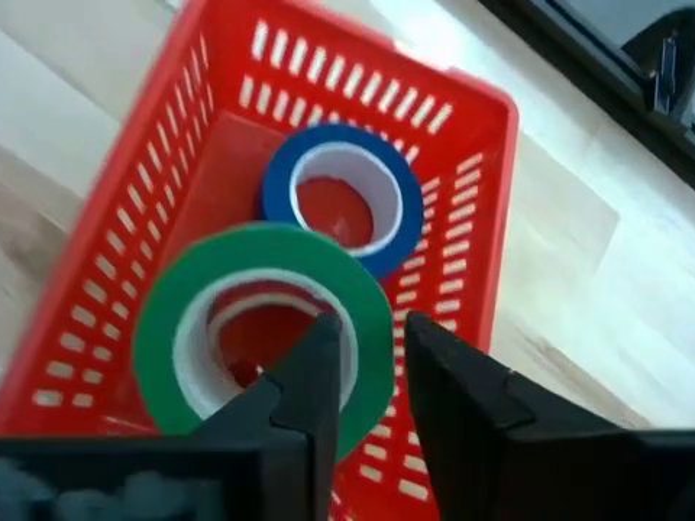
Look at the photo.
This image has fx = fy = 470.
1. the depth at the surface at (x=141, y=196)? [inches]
5.2
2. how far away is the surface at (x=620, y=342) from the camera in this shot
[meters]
0.228
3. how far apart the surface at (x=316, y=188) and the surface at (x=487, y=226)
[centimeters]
7.3
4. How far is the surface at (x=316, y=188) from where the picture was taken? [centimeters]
19.1
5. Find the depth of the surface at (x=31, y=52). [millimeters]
174
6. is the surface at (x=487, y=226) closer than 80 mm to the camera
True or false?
False.
